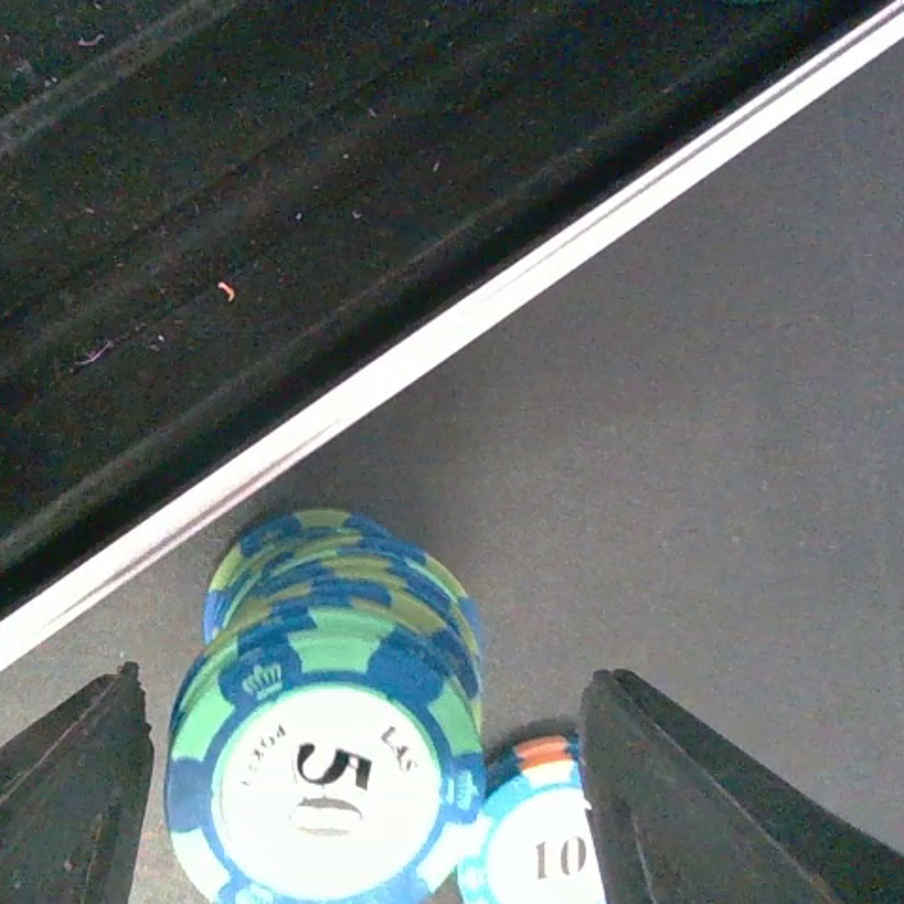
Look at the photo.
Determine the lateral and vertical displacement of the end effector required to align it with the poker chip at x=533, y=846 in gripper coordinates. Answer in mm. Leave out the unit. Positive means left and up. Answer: -32, -54
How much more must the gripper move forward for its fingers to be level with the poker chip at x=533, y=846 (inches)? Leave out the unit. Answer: 0.8
